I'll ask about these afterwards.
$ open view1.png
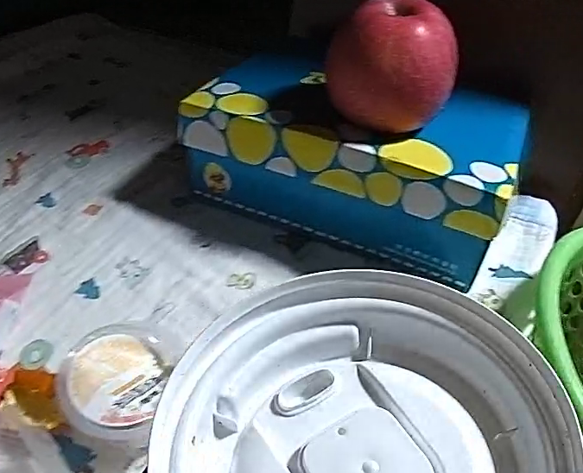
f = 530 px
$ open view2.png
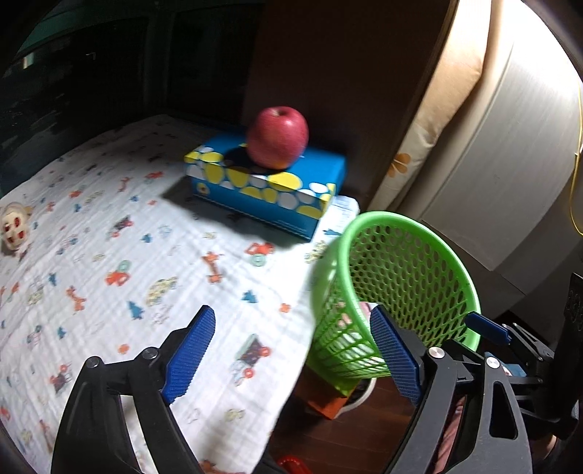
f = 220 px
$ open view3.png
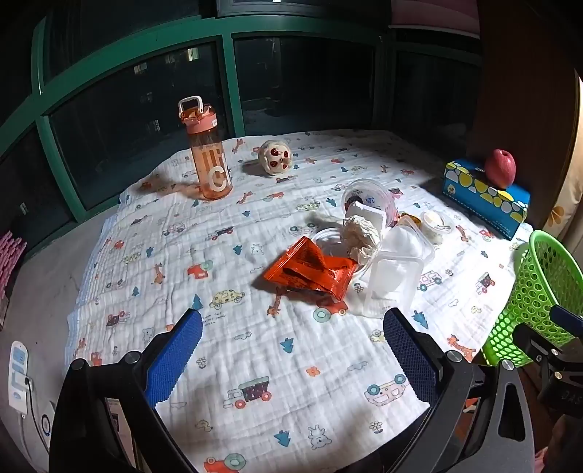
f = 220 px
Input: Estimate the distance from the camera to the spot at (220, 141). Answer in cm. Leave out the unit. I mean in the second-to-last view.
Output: 33.0
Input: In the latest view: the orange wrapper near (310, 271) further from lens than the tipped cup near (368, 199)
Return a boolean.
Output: False
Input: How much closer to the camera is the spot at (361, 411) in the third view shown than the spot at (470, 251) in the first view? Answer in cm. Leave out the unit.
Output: 14.5
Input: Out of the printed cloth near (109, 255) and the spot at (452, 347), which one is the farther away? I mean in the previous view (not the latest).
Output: printed cloth near (109, 255)
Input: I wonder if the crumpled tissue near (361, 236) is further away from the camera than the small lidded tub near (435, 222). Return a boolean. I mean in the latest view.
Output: False
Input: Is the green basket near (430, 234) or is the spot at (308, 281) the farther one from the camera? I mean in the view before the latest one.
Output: green basket near (430, 234)
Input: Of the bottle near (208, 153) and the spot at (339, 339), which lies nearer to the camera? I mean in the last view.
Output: spot at (339, 339)
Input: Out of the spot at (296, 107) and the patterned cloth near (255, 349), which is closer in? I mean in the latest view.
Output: patterned cloth near (255, 349)
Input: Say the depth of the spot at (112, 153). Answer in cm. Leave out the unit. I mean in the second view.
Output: 41.0
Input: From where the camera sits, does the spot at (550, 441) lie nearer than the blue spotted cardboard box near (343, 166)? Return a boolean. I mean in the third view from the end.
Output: True
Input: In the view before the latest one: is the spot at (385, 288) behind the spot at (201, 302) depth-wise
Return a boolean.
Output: True
